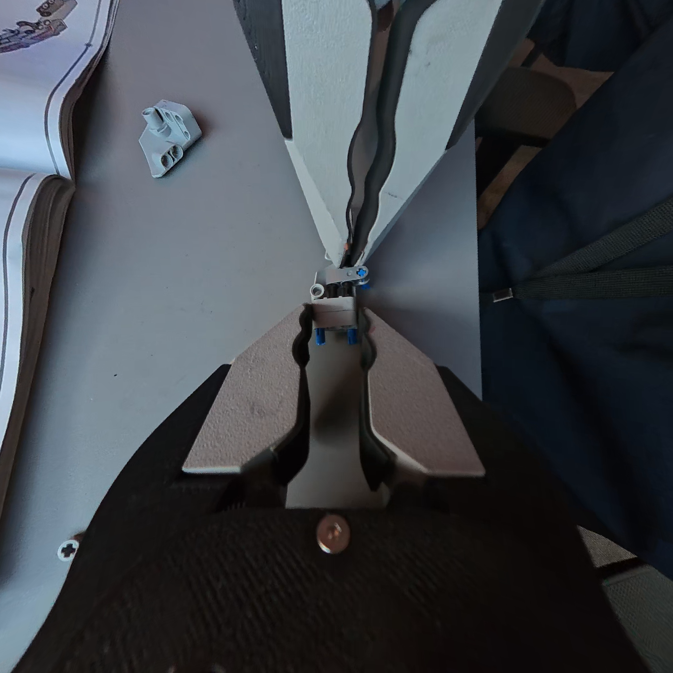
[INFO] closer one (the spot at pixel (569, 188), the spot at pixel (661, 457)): the spot at pixel (661, 457)
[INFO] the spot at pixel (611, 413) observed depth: 16.8 cm
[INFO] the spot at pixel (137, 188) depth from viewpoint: 15.2 cm
